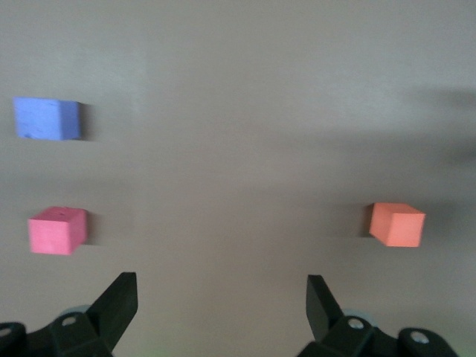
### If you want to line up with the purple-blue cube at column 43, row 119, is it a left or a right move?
Left.

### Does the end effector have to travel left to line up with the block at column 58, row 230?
Yes.

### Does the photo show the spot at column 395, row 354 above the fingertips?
No.

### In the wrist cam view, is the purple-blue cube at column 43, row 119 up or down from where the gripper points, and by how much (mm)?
Up: 131 mm.

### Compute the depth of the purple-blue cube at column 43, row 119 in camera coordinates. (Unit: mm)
418 mm.

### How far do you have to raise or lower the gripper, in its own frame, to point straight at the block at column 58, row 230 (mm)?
Down: 42 mm.

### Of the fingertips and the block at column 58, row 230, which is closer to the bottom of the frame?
The fingertips.

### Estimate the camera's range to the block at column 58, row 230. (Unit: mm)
463 mm.

